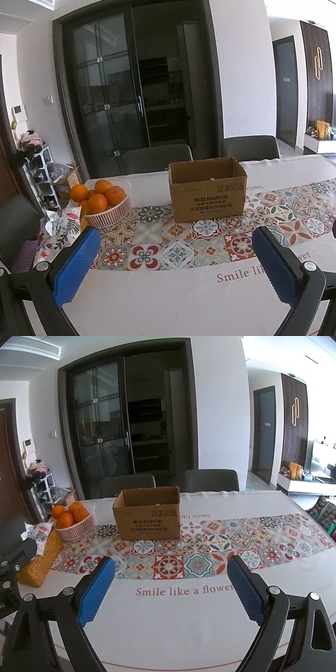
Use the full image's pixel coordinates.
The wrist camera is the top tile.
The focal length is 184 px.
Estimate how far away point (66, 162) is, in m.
1.800
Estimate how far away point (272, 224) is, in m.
0.523
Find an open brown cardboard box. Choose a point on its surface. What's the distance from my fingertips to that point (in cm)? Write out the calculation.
Where the fingertips would meet: at (175, 223), depth ≈ 13.1 cm
Open brown cardboard box: at (207, 189), depth ≈ 53.4 cm
Ahead = object depth − fingertip depth = 53.4 − 13.1 = 40.3 cm
Right of the fingertips ≈ 9.3 cm
Down from the fingertips ≈ 0.6 cm
Distance = √(ahead² + right² + down²) = √(40.3² + 9.3² + 0.6²) = 41.4 cm
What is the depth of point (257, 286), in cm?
34.9
